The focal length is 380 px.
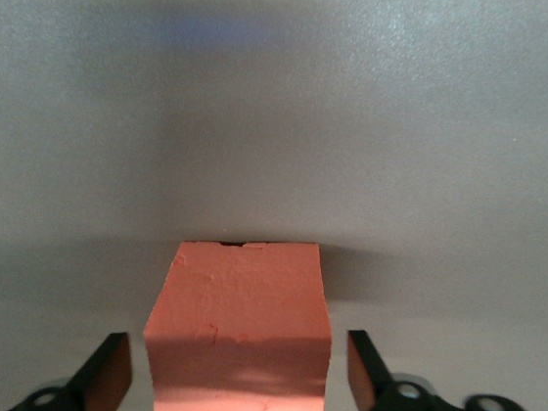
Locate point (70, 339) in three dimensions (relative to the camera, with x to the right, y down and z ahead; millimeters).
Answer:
(-112, 73, 204)

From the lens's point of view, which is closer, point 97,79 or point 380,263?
point 97,79

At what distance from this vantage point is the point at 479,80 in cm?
14.2

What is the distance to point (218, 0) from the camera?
135 millimetres

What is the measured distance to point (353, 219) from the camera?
0.168 m

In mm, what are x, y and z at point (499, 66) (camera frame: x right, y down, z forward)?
(83, -51, 140)

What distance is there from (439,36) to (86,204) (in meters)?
0.161

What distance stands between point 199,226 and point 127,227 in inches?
1.33

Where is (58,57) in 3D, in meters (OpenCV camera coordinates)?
(-0.085, -0.058, 0.145)

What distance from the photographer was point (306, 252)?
16.9 cm

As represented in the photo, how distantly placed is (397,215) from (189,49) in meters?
0.110

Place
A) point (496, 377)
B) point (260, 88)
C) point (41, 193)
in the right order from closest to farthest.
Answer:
point (260, 88) → point (41, 193) → point (496, 377)

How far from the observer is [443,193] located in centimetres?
16.1

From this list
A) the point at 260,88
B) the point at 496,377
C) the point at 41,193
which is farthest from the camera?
the point at 496,377

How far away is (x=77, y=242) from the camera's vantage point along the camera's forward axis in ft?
0.587

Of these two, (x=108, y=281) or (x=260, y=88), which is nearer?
(x=260, y=88)

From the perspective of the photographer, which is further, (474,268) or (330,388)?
(330,388)

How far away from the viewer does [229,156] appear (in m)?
0.158

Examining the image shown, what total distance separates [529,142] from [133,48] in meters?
0.159

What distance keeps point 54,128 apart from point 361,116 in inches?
5.02

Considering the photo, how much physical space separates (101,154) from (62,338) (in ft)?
0.370

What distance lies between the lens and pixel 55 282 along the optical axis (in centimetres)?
18.9

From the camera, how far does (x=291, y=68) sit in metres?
0.143
